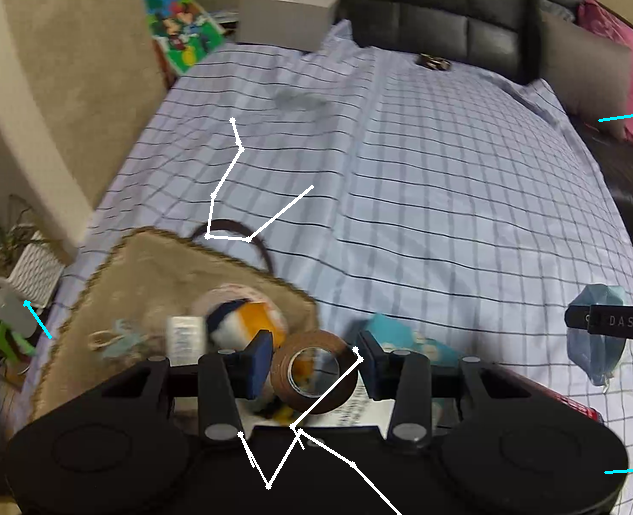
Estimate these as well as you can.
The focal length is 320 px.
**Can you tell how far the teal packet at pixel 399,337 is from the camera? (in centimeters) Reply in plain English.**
Estimated at 28.3 centimetres.

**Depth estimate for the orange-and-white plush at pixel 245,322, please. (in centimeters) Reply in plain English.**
The orange-and-white plush at pixel 245,322 sits about 21.3 centimetres away.

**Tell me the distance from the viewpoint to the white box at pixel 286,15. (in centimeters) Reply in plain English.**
That's 53.4 centimetres.

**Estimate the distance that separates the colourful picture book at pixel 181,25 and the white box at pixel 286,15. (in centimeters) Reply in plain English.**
It's about 28.0 centimetres.

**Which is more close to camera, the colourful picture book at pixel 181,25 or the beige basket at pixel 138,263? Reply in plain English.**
It looks like the beige basket is nearer.

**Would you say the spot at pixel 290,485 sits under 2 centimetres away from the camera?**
Nope.

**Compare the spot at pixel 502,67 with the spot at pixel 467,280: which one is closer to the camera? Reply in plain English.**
Pretty sure it's the spot at pixel 467,280.

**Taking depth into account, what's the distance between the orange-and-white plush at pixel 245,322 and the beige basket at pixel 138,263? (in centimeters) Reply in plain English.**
It comes to 12.2 centimetres.

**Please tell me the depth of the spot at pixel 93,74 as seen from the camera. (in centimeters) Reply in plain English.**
38.1 centimetres.

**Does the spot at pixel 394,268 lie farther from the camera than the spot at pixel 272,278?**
Yep.

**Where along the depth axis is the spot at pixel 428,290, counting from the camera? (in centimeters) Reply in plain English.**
It's 35.6 centimetres away.

